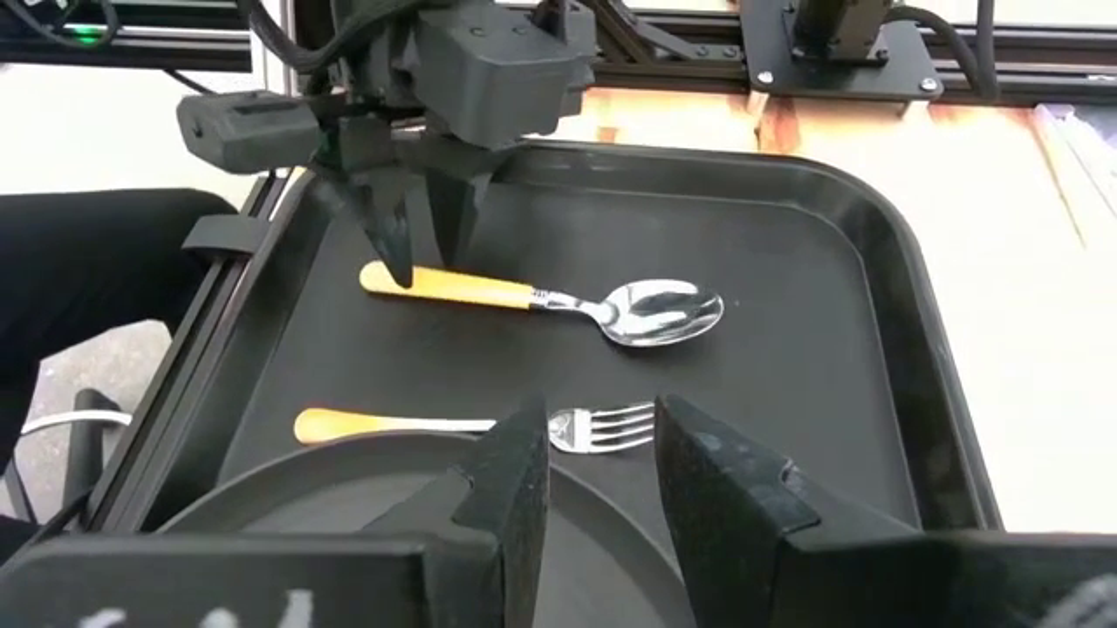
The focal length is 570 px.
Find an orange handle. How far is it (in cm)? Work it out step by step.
Location: (440, 285)
Opposite edges: (360, 275), (531, 296)
Size in the image = sqrt((531 - 360)^2 + (296 - 275)^2) = 172 px
Physical size ≈ 9.7 cm
Depth = focal length * physical size / size in the image = 570 * 9.7 / 172 = 32.1 cm
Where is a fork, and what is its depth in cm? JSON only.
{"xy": [611, 430], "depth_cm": 26.6}
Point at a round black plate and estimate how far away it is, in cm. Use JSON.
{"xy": [611, 585], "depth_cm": 22.6}
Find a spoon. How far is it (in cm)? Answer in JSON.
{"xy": [653, 313], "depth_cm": 29.3}
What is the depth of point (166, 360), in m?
0.289
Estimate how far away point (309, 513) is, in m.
0.239
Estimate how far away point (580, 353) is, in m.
0.289
